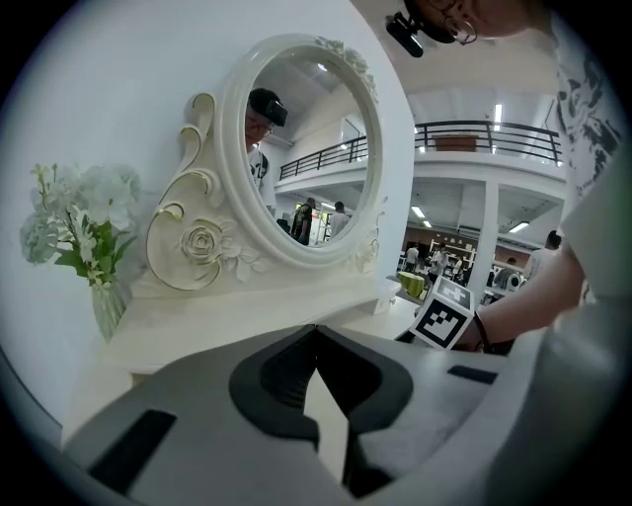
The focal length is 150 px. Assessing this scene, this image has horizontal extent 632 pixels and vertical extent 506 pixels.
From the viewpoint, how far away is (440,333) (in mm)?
146

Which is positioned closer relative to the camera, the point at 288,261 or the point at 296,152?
the point at 288,261

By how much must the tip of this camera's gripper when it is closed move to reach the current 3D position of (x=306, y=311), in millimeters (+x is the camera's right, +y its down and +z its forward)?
(-23, 47, 141)

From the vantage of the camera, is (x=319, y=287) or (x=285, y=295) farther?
(x=319, y=287)

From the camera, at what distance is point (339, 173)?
137.94 inches

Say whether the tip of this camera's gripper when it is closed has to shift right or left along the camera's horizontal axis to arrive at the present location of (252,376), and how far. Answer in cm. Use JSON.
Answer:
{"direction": "left", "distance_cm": 3.4}

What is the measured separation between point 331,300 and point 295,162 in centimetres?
505.6

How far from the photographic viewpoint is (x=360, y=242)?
0.479 m

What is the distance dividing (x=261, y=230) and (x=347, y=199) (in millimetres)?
3891

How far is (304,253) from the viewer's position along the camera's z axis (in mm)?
326

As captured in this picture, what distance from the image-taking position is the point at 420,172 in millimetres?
2270

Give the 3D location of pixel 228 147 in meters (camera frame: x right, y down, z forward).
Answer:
(-0.129, -0.159, 0.176)

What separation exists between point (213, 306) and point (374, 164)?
24.78 inches

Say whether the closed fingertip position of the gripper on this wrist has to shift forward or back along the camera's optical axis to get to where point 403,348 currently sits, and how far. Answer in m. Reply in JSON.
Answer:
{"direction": "back", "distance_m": 0.043}

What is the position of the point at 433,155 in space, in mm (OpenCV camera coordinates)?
(2138, -1794, 2004)

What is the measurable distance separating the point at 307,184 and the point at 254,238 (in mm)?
4287

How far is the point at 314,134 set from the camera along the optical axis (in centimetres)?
388.9

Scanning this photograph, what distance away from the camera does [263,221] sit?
24.6 cm

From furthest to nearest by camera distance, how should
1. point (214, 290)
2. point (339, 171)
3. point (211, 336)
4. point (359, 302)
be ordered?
point (339, 171)
point (359, 302)
point (214, 290)
point (211, 336)

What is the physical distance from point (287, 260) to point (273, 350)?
237 millimetres

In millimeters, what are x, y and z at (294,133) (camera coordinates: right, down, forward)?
(-642, -3786, 3935)

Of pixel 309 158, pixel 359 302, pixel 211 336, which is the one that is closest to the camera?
pixel 211 336

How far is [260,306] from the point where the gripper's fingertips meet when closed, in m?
0.168

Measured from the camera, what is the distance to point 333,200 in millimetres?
3978

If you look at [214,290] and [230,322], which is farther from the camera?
[214,290]

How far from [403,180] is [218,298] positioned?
0.987 metres

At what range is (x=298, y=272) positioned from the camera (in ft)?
1.117
